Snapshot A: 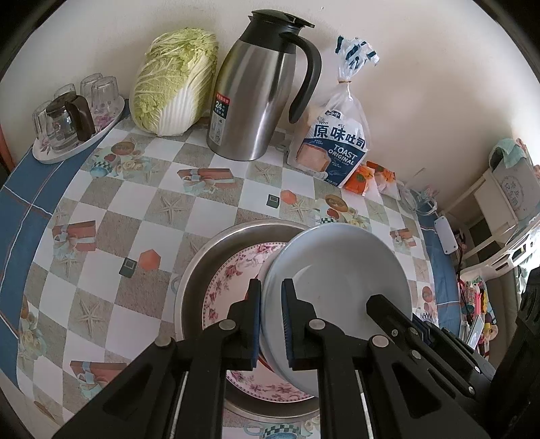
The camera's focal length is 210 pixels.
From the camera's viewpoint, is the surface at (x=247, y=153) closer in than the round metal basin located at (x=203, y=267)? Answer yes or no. No.
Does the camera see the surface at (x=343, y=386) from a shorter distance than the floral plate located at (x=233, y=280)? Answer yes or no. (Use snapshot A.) Yes.
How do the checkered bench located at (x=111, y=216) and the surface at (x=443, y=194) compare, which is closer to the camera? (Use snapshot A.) checkered bench located at (x=111, y=216)
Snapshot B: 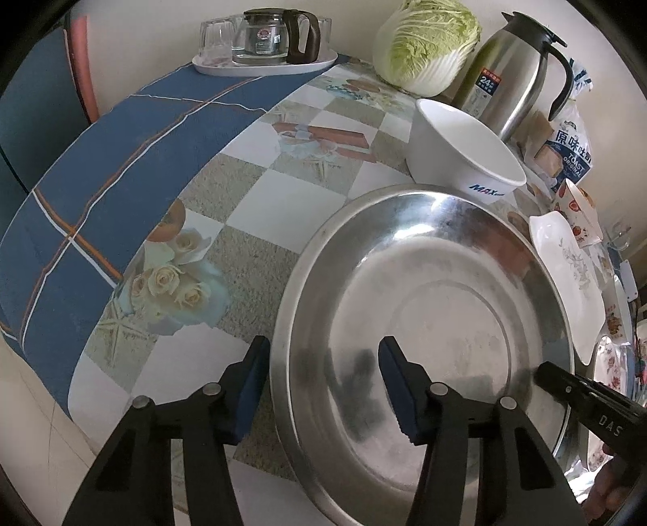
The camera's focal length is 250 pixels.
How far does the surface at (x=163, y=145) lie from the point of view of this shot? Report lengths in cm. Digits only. 18.7
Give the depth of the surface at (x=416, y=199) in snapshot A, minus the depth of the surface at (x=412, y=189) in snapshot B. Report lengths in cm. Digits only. 29.8
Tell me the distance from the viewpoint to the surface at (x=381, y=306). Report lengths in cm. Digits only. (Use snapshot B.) 14.9
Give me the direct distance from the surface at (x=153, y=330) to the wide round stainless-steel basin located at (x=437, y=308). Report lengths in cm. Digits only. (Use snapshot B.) 18.4
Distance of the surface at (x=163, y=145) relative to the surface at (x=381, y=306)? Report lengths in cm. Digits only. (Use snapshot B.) 25.3
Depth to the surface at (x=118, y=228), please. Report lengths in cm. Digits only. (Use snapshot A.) 23.6
